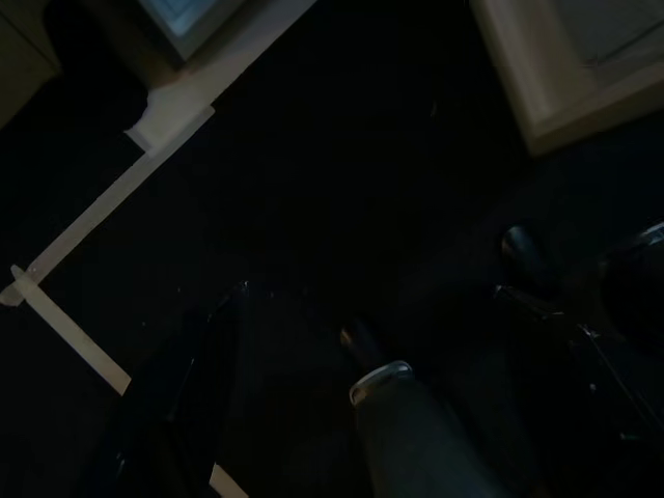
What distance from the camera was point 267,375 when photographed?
0.691 meters

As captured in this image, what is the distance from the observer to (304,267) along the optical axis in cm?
69.3

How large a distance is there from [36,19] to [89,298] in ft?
1.490

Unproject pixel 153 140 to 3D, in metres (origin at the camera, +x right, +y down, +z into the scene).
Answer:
(-0.292, -0.172, 0.684)

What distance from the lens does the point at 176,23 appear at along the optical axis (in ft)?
1.890

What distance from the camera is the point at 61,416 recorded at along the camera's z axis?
684 mm

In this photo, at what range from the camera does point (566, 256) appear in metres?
0.695

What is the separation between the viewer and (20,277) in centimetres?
68.1

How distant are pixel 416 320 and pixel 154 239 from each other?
446 millimetres

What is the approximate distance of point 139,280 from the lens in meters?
0.685

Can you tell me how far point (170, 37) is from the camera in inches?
22.93

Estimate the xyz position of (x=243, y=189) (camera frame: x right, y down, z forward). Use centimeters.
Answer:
(-14.8, -9.4, 68.9)

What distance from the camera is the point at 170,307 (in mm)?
687

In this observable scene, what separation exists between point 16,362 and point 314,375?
1.580 feet

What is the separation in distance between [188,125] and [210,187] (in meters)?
0.106

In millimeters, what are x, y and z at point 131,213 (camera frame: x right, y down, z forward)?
(-327, -55, 683)

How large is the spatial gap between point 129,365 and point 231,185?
336mm

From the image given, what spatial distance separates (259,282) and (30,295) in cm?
36.8
